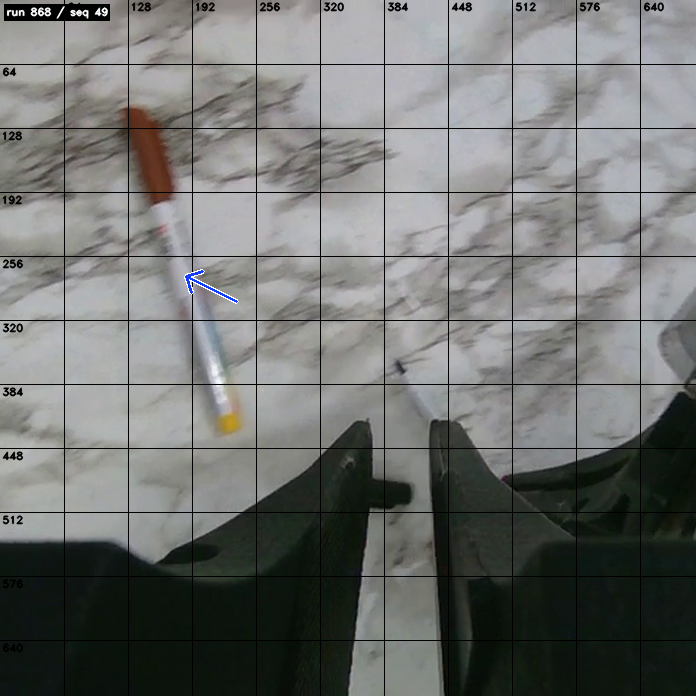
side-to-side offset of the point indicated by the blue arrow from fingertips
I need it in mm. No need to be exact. 94 millimeters left
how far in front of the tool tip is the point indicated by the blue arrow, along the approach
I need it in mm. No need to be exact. 112 millimeters
